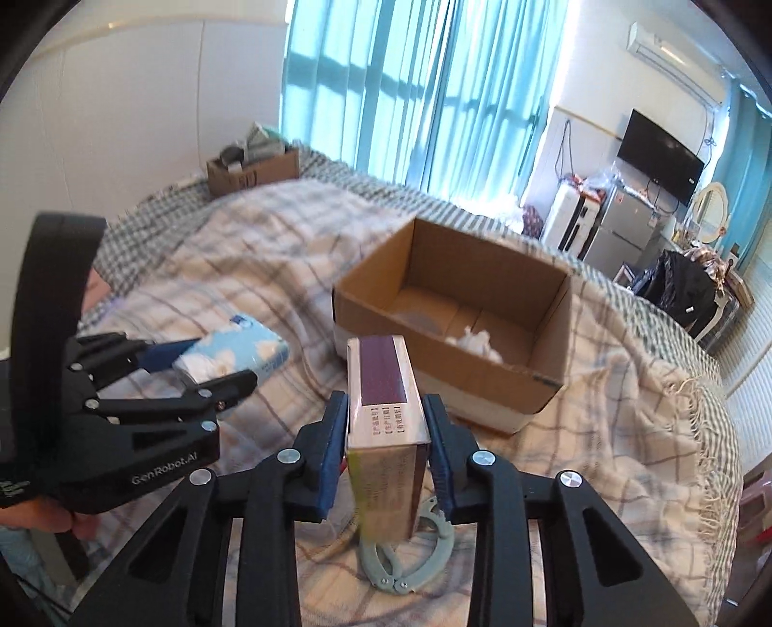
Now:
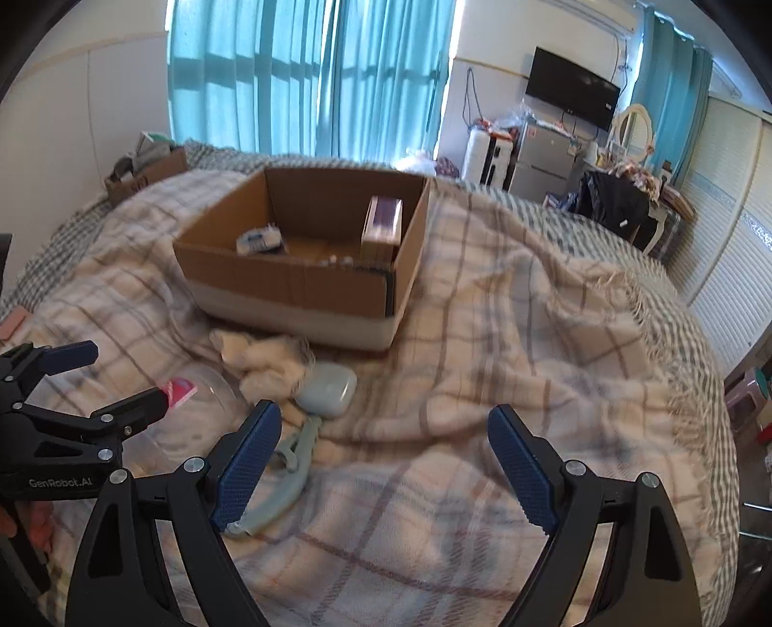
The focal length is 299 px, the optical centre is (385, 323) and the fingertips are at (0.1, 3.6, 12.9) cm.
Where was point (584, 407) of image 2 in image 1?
[649, 504]
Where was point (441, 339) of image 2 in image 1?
[555, 428]
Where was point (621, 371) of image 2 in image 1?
[675, 475]
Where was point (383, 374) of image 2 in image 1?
[506, 452]
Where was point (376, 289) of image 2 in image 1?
[541, 396]
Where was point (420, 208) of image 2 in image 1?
[565, 310]
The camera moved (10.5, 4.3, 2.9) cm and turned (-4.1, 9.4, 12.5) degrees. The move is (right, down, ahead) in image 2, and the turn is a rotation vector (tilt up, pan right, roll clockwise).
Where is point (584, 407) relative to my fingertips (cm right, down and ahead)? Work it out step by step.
Match in image 1: (649, 504)
Lens distortion: too large to triangulate
Estimated depth ≈ 17.4 cm
Right of the camera ≈ 14.3 cm
Down from the camera ≈ 6.1 cm
Offset = (right, down, depth) − fingertips = (14.3, 6.1, 17.4) − (0.1, 3.6, 12.9) = (14.2, 2.5, 4.5) cm
If I closed now, would that point be between the fingertips? no
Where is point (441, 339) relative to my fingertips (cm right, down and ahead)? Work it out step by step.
Match in image 1: (555, 428)
Lens distortion: too large to triangulate
Estimated depth ≈ 28.3 cm
Right of the camera = (x − centre x) × depth / focal length = (441 − 385) × 28.3 / 299 = 5.3 cm
Down from the camera = (y − centre y) × depth / focal length = (339 − 323) × 28.3 / 299 = 1.5 cm
Offset = (right, down, depth) − fingertips = (5.3, 1.5, 28.3) − (0.1, 3.6, 12.9) = (5.2, -2.1, 15.4) cm
If I closed now, would that point be between the fingertips? no
